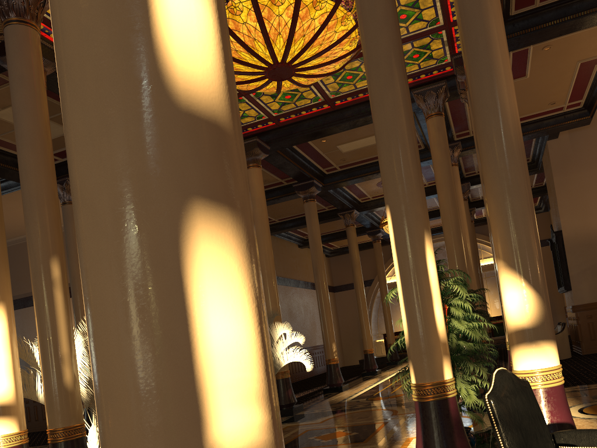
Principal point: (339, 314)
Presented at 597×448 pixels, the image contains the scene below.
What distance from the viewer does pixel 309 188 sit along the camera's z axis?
1399 cm

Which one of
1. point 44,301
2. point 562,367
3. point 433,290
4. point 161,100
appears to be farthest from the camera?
point 562,367

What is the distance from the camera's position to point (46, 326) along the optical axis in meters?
5.34

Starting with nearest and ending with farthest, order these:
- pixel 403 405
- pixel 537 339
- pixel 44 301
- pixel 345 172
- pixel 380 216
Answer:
1. pixel 537 339
2. pixel 44 301
3. pixel 403 405
4. pixel 345 172
5. pixel 380 216

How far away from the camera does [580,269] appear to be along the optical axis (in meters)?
13.6

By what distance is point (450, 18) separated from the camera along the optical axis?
26.5ft

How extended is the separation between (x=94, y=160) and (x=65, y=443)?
5.26m

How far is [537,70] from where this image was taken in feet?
33.9

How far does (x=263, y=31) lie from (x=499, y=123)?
446cm

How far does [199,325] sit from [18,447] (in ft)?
19.5

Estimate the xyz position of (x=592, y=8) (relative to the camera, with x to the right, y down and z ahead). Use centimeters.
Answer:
(397, -486, 806)

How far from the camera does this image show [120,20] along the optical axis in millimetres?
899

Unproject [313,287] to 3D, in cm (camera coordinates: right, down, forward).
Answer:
(-120, -130, 2444)

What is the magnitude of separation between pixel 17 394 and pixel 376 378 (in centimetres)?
1172

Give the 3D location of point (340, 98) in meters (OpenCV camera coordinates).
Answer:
(-0.03, -4.31, 10.11)

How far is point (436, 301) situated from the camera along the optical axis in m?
4.17

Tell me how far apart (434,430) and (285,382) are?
6845mm

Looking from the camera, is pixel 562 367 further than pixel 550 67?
Yes

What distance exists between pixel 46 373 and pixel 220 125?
5277 millimetres

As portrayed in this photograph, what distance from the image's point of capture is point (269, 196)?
1533 cm

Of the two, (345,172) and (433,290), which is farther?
(345,172)

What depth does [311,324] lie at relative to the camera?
23.4 meters

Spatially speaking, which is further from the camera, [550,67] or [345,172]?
[345,172]
